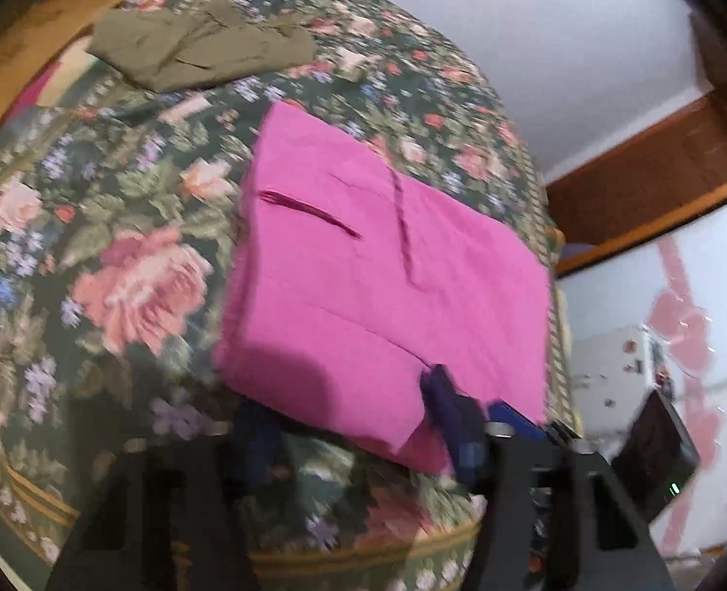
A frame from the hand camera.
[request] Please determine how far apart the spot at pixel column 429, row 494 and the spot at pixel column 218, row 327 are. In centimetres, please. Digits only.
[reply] 12.5
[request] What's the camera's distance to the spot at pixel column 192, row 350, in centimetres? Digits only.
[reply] 9.8
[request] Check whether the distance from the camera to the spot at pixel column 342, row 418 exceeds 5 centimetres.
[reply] Yes.
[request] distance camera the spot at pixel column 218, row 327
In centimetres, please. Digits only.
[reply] 10.6
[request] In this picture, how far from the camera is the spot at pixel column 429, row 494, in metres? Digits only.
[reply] 0.122
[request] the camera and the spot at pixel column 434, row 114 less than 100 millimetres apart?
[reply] No.
